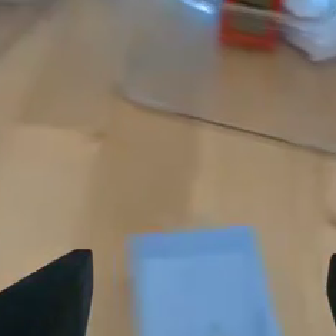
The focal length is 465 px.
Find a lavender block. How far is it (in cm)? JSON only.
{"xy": [207, 322], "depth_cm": 14.9}
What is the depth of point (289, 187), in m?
0.22
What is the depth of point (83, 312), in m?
0.10
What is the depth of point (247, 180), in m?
0.22
